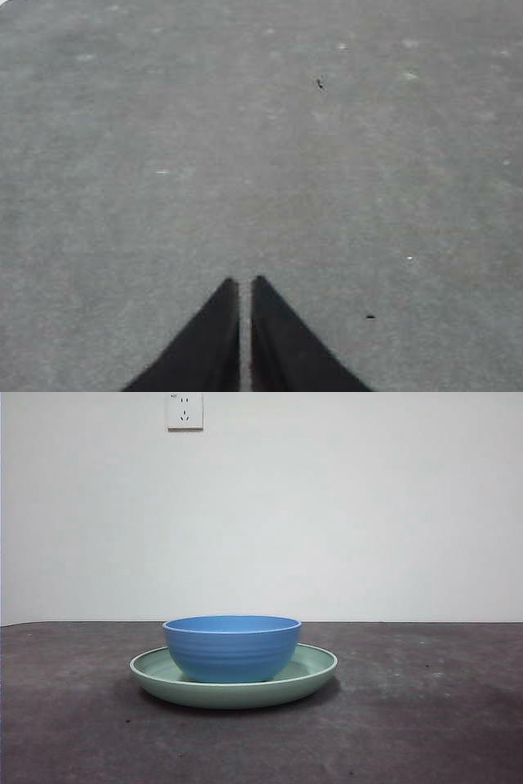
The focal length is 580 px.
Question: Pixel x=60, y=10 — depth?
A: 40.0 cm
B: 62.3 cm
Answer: B

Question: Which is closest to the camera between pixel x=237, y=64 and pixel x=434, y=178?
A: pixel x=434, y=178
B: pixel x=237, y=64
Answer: A

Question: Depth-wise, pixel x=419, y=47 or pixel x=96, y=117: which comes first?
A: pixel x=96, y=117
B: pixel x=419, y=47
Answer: A

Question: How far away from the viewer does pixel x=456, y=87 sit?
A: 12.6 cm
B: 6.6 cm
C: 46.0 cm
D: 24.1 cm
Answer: C

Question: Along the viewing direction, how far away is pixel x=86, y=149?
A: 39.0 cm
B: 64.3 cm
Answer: A

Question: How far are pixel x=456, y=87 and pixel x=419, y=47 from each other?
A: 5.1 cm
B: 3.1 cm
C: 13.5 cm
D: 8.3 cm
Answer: D

